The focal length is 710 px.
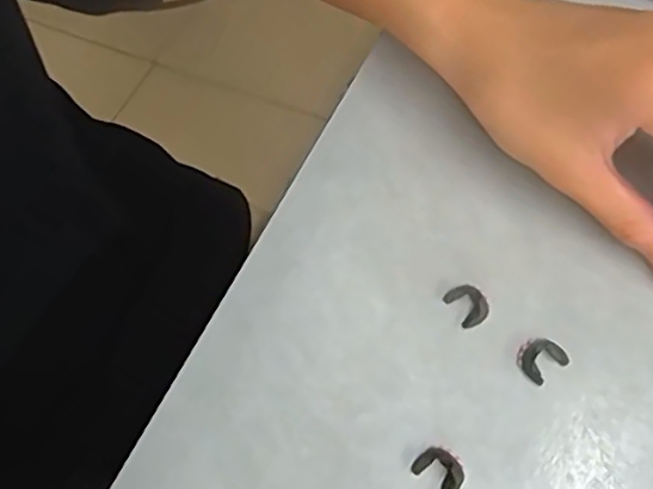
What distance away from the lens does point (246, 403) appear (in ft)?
0.833

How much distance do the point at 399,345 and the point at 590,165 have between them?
0.308 feet

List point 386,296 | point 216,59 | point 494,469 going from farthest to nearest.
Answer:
point 216,59 > point 386,296 > point 494,469

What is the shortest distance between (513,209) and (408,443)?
0.341ft

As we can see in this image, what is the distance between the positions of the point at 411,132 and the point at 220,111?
1.060m

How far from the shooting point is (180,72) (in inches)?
51.95

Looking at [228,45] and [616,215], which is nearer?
[616,215]

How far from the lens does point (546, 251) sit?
27.6 cm

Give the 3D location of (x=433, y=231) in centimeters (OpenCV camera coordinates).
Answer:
(4.2, -0.5, 28.1)

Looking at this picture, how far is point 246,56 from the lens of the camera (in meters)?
1.316

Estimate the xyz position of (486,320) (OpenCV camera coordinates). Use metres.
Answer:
(0.059, 0.028, 0.263)

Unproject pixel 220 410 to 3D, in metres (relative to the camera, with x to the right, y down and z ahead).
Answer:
(-0.038, 0.059, 0.253)

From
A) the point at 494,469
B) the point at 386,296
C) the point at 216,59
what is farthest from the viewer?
the point at 216,59

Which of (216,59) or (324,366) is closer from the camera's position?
(324,366)

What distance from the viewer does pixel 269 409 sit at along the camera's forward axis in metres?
0.253

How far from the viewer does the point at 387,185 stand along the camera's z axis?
291 mm

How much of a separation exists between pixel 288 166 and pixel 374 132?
3.250 ft

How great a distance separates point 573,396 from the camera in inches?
9.84

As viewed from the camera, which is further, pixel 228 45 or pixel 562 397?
pixel 228 45

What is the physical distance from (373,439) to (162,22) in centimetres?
120.4

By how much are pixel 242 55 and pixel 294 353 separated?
1131 mm

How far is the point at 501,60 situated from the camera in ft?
0.833

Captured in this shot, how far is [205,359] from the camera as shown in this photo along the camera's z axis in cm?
26.2
